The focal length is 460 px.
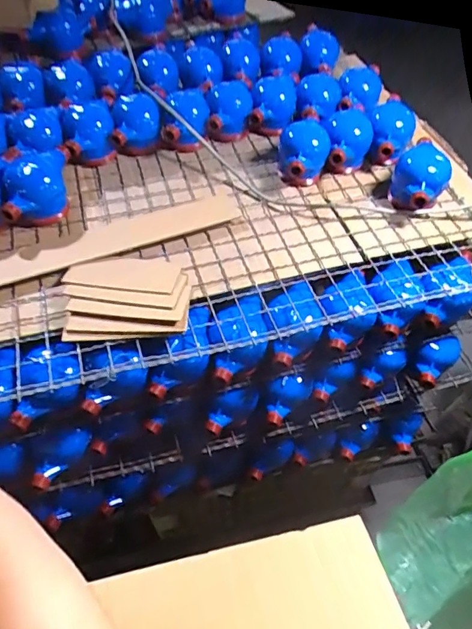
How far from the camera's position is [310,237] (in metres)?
0.716

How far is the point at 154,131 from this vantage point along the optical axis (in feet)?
2.788

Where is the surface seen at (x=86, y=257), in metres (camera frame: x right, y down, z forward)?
(-0.221, -0.084, 0.684)

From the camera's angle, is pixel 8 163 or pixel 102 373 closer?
pixel 102 373

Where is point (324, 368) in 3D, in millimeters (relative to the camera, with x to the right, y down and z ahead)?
(136, 84, 710)

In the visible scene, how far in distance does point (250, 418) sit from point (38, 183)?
19.19 inches

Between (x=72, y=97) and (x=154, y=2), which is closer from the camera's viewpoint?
(x=72, y=97)

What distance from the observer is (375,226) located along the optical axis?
732 mm

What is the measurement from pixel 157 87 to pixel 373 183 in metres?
0.467

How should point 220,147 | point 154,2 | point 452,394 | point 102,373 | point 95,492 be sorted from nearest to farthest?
point 102,373 → point 95,492 → point 220,147 → point 154,2 → point 452,394

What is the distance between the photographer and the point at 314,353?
0.686 m

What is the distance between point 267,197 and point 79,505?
2.004ft

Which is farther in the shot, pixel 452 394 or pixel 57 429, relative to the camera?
pixel 452 394

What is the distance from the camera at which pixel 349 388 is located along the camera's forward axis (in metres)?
0.756

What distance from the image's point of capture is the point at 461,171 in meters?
0.805

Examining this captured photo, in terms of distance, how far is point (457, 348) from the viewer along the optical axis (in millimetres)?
740

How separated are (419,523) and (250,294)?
0.354 metres

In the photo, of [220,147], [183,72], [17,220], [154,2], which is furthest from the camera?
[154,2]

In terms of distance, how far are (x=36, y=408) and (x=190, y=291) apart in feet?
0.818

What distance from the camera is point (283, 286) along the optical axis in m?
0.669

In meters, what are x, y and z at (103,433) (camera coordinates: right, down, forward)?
(-0.192, 0.173, 0.668)

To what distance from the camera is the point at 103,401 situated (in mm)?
602

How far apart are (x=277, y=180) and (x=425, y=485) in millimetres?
534
